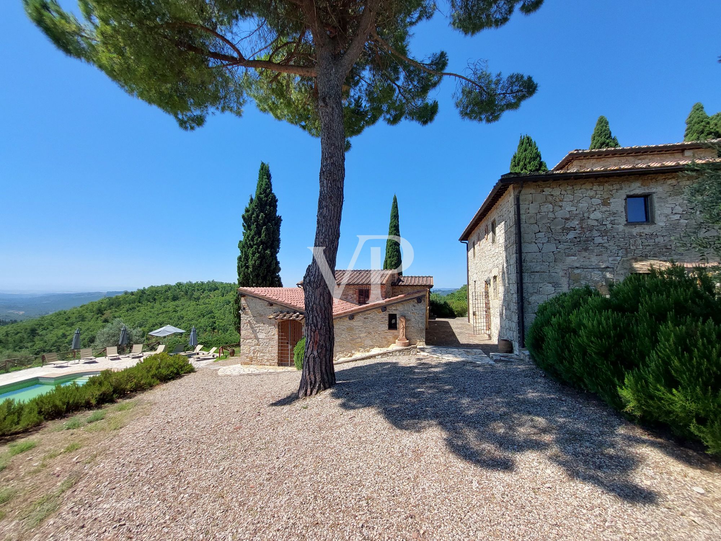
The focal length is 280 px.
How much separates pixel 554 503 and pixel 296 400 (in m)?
3.58

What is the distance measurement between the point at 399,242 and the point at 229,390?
66.2ft

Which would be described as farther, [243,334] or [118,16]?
[243,334]

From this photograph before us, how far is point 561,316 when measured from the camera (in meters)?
4.77

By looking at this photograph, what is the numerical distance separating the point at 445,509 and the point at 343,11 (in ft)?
27.5

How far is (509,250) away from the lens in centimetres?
774

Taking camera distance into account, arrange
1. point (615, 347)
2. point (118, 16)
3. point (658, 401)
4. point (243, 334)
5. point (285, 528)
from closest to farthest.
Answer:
point (285, 528) → point (658, 401) → point (615, 347) → point (118, 16) → point (243, 334)

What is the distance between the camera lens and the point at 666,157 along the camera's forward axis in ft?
33.7

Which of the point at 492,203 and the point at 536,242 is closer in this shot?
the point at 536,242

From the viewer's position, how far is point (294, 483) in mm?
2561

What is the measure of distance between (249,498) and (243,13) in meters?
8.38

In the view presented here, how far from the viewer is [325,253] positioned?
496 centimetres

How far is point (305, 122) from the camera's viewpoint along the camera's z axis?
8312 mm

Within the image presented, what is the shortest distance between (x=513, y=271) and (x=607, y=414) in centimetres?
457

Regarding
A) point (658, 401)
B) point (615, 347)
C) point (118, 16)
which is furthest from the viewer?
point (118, 16)

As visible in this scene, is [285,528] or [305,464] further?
[305,464]

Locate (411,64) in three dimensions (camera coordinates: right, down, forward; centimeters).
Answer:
(133, -531, 729)

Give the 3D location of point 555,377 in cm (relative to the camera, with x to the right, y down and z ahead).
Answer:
(319, 174, 462)

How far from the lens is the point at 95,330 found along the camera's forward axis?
28750 millimetres

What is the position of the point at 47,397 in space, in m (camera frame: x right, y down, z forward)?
(-5.47, 2.22, 4.94)

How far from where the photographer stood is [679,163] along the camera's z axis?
6.89 meters

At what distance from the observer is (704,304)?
10.2 feet

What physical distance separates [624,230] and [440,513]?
331 inches
